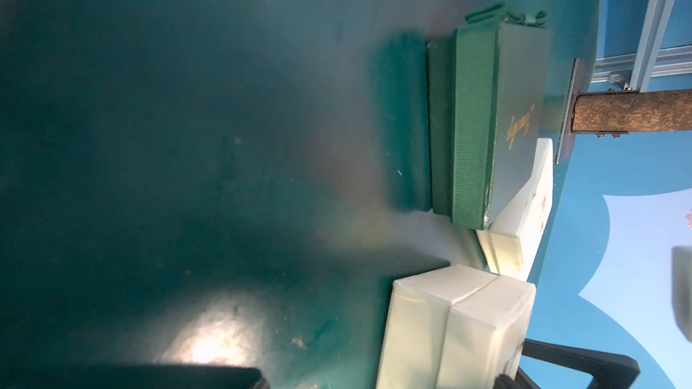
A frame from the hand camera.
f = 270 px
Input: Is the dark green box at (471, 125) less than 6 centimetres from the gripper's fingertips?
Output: no
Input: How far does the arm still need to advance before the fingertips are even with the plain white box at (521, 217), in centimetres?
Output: 11.0 centimetres forward.
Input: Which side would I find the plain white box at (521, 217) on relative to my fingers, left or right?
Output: Confirmed: right.
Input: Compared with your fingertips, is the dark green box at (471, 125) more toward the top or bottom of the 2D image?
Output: The dark green box at (471, 125) is closer to the top edge than the fingertips.
